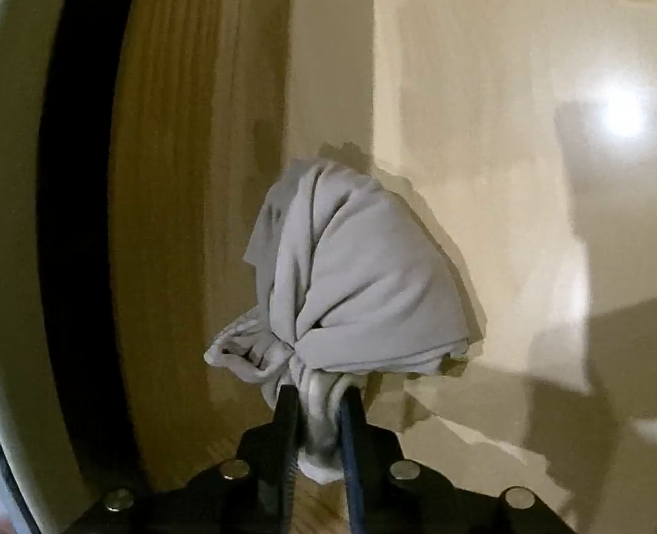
Compute the norm of the vector from pixel (x=387, y=514) to pixel (x=389, y=85).
[A] 11 cm
[B] 23 cm
[A]
What distance is pixel (x=574, y=260) from the camera at?
[A] 13 cm
[B] 7 cm
[B]
delta depth pixel (x=202, y=54) vs pixel (x=420, y=293)?
[A] 8 cm
[B] 5 cm
[A]
Let me know the depth of pixel (x=183, y=465).
[A] 5 cm
[B] 9 cm
[C] 37 cm
[D] 19 cm
[D]
Does pixel (x=389, y=85) lie farther from the camera than pixel (x=496, y=62)?
[A] Yes
[B] No
[A]
